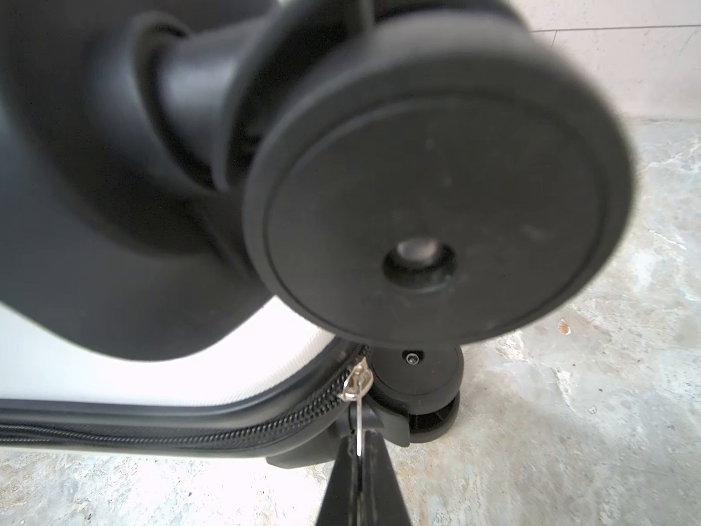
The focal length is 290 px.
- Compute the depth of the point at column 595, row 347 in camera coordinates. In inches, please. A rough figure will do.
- I'd estimate 8 inches.
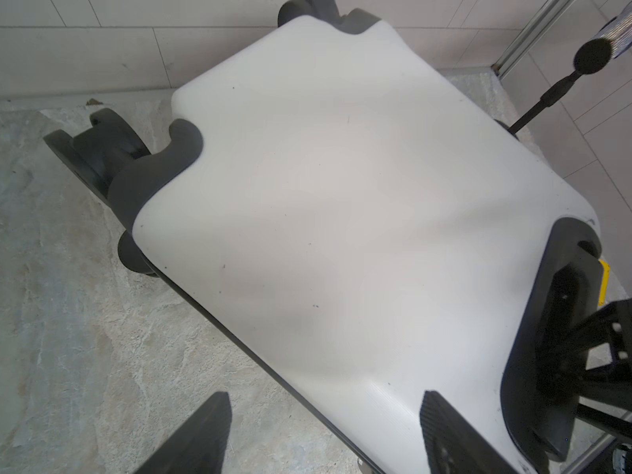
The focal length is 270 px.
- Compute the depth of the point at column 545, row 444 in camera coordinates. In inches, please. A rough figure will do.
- I'd estimate 7 inches.
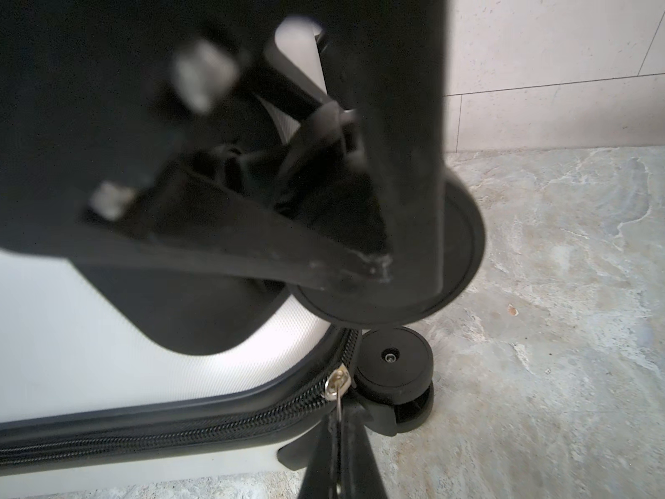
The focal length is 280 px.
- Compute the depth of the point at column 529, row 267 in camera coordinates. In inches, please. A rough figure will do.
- I'd estimate 11 inches.
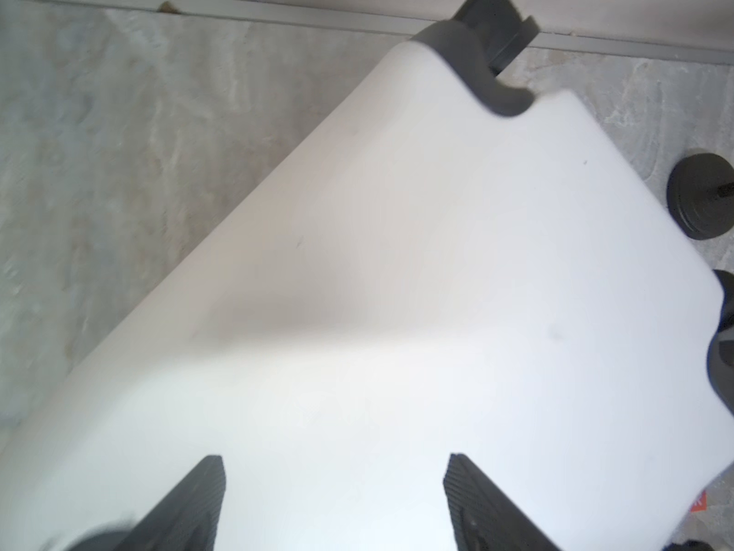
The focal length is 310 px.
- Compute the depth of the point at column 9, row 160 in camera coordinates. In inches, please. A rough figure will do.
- I'd estimate 11 inches.
